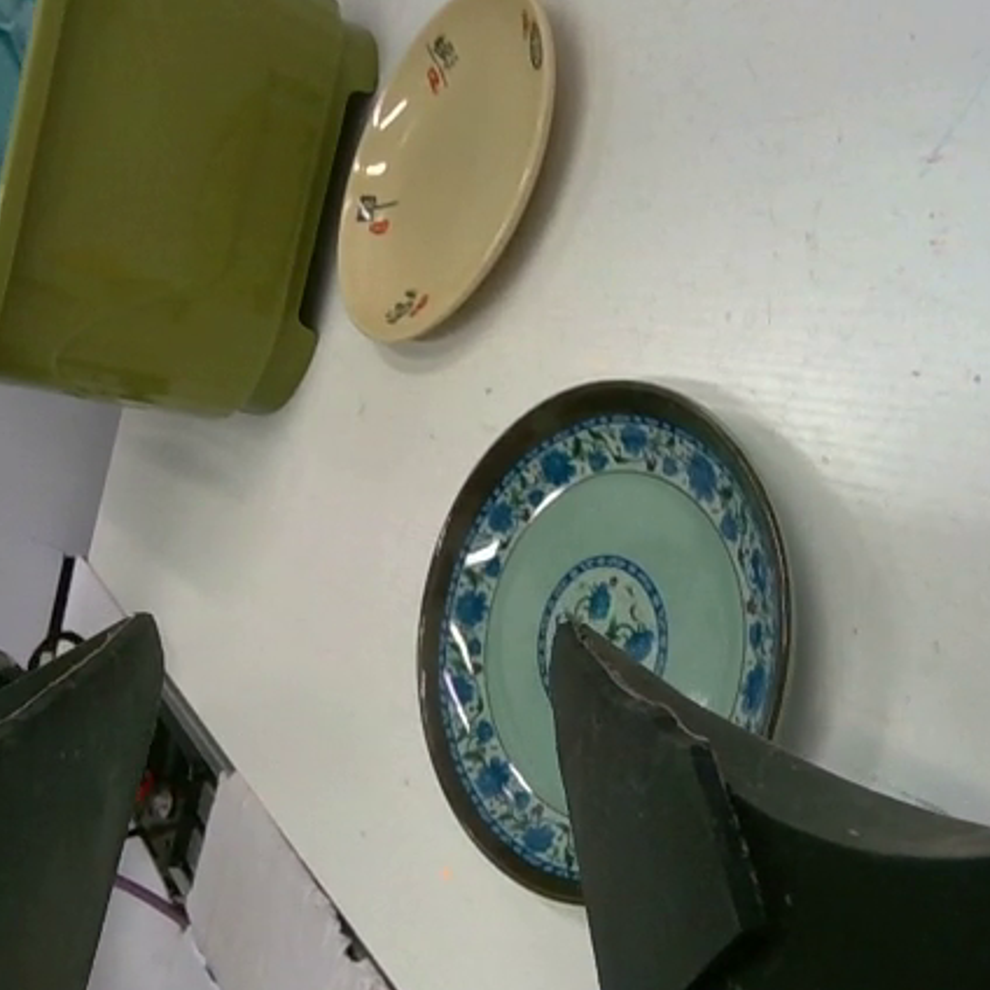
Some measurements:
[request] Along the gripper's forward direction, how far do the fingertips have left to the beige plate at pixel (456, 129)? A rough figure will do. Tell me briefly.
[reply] Looks like 309 mm.
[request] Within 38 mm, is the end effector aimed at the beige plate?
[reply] No
